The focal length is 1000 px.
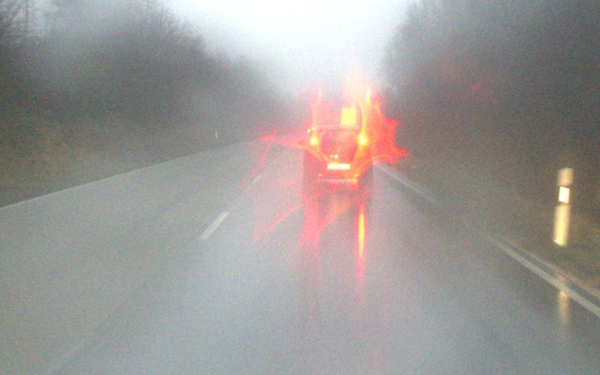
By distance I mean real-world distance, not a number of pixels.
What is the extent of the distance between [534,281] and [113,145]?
104ft

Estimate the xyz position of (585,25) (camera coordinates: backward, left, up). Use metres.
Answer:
(-34.94, -10.16, 5.47)

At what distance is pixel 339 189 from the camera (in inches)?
901

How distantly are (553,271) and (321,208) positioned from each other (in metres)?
12.5

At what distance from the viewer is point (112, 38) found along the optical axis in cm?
5394

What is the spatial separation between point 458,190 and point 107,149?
22.5 metres

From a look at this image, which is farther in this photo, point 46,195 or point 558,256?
point 46,195

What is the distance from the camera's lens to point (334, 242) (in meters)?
23.0

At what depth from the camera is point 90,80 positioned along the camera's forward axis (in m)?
46.7

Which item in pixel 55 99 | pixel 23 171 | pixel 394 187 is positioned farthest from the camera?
pixel 55 99

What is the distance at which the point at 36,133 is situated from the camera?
3434 cm

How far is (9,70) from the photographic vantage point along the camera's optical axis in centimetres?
3392

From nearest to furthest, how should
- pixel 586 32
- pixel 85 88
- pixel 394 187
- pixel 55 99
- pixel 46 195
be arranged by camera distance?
pixel 46 195 < pixel 394 187 < pixel 586 32 < pixel 55 99 < pixel 85 88

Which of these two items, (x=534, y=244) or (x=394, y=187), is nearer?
(x=534, y=244)

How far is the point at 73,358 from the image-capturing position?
6641mm

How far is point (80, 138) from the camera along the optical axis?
39203mm

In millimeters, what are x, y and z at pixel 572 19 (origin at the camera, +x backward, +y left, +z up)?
(-36877, -10230, 6002)

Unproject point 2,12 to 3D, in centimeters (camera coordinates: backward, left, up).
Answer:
(-3266, 971, 543)

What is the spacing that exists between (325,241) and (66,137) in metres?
17.5

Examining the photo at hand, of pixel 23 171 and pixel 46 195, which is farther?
pixel 23 171

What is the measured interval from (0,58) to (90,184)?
462 inches

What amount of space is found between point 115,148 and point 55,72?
388 centimetres

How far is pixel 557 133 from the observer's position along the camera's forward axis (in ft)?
41.8
